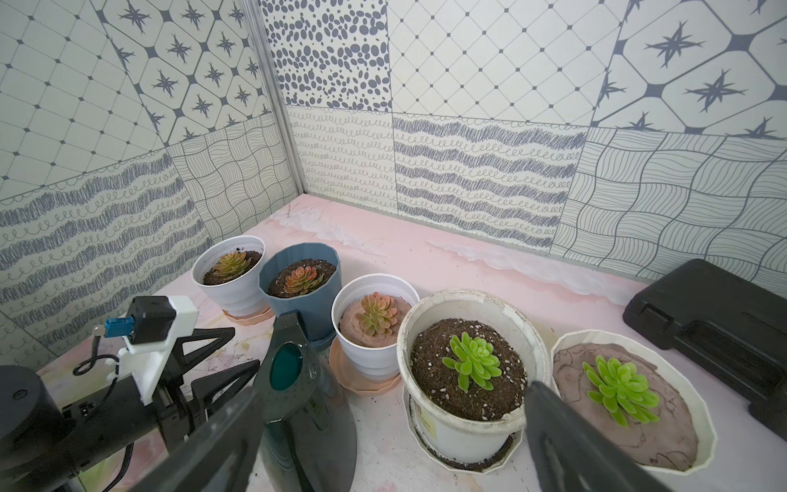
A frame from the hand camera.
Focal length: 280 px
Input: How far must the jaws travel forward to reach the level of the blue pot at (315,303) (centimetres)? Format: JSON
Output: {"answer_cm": 28.5}
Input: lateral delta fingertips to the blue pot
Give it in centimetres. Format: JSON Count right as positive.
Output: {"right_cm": -12.0}
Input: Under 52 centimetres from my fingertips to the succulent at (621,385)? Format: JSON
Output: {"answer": true}
